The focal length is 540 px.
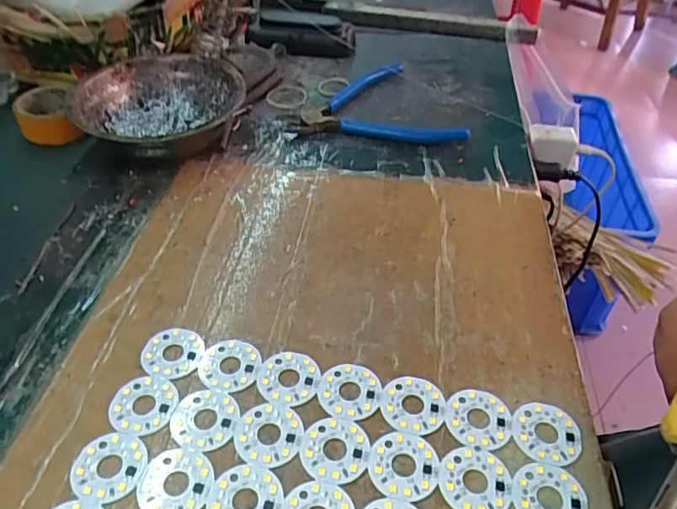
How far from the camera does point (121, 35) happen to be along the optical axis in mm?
455

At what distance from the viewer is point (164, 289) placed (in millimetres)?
311

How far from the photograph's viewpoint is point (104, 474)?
0.232 metres

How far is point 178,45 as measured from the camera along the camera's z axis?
1.686 feet

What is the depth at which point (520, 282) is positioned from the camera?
1.061ft

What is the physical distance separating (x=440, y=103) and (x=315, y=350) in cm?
29.4

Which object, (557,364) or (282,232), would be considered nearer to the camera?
(557,364)

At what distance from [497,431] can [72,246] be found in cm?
27.2

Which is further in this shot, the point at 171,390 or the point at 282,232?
the point at 282,232

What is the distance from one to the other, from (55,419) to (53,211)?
166 mm

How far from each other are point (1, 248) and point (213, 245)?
0.134 metres

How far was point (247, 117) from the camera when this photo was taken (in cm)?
46.5

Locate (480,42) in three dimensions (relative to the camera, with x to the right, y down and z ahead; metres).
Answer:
(0.152, -0.227, 0.584)

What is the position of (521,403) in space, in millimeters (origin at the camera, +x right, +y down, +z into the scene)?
(88, 71, 262)

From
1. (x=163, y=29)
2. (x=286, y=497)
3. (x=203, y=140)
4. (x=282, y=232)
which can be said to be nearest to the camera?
(x=286, y=497)

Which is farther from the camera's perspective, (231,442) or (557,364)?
(557,364)

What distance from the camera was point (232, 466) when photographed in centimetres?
23.5

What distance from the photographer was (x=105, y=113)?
0.429 meters

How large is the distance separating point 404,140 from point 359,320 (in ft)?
0.619

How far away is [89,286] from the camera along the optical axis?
31.6 cm

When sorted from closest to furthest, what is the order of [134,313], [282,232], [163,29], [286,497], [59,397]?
1. [286,497]
2. [59,397]
3. [134,313]
4. [282,232]
5. [163,29]

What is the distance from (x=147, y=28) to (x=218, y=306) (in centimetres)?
29.3

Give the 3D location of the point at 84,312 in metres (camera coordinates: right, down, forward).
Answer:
(-0.142, 0.032, 0.304)
